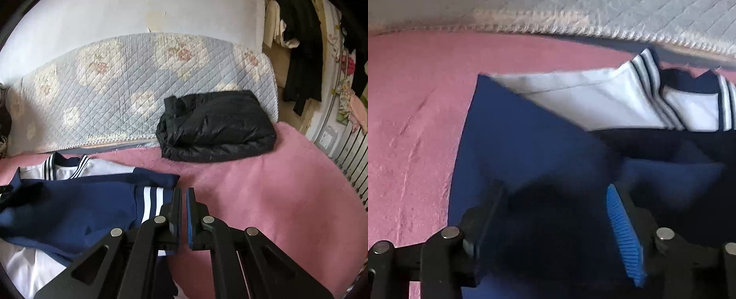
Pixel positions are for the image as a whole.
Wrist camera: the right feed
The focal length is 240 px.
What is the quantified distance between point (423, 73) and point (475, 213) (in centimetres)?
17.3

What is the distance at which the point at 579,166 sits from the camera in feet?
0.503

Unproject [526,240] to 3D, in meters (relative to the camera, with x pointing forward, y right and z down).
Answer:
(0.127, -0.014, 0.050)

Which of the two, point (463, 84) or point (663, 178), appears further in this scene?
point (463, 84)

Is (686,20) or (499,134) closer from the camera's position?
(499,134)

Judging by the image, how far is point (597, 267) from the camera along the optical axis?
12.3 centimetres

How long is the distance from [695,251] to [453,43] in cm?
29.0

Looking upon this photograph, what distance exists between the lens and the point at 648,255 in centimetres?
7.4

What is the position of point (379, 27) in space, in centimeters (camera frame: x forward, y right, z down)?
(26.9, -26.5, -17.7)

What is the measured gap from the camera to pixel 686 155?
177mm

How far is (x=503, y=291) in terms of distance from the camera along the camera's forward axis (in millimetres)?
110

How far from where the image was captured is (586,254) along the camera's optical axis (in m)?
0.127

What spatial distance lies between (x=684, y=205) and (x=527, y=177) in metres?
0.112

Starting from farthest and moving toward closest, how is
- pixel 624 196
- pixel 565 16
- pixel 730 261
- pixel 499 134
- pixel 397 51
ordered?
pixel 565 16 > pixel 397 51 > pixel 499 134 > pixel 624 196 > pixel 730 261

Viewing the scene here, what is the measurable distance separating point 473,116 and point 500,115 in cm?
2.0

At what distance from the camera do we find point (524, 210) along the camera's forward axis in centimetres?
13.6

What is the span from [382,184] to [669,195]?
19.6 centimetres

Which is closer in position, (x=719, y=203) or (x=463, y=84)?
(x=719, y=203)

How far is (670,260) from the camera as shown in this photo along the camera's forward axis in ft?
0.220

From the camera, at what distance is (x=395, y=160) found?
0.149m

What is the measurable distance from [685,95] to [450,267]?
11.26 inches

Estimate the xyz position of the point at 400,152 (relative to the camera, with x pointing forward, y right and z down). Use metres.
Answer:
(0.154, -0.111, 0.004)

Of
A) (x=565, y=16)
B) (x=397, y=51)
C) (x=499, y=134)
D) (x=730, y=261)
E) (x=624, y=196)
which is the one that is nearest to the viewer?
(x=730, y=261)
